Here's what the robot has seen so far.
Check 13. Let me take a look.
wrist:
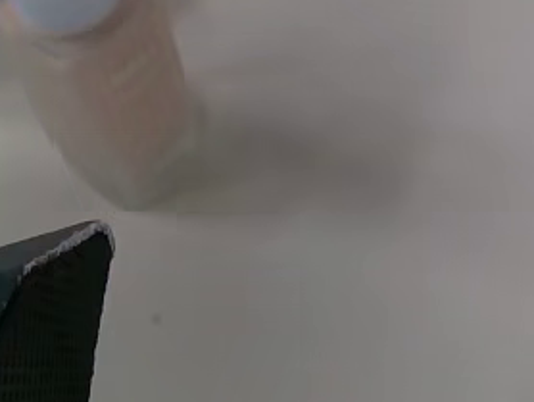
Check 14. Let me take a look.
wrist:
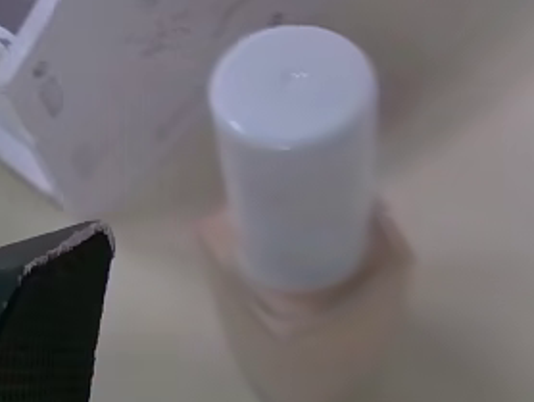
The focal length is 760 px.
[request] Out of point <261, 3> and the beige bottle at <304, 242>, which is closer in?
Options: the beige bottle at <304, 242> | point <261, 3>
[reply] the beige bottle at <304, 242>
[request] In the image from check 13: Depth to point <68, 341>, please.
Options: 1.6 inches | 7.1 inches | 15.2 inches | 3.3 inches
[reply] 3.3 inches
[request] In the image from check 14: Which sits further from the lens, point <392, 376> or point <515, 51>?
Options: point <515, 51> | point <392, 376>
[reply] point <515, 51>
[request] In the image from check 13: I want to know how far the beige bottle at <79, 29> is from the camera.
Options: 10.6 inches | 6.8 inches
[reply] 6.8 inches
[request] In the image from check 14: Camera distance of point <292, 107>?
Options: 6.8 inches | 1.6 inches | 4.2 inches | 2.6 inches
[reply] 4.2 inches
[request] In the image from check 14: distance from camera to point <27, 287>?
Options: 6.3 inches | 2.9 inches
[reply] 2.9 inches
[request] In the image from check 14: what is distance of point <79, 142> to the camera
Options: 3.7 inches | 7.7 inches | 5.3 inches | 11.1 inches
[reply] 7.7 inches
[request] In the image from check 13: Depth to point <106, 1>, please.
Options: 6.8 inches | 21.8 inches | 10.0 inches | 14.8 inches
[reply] 6.8 inches
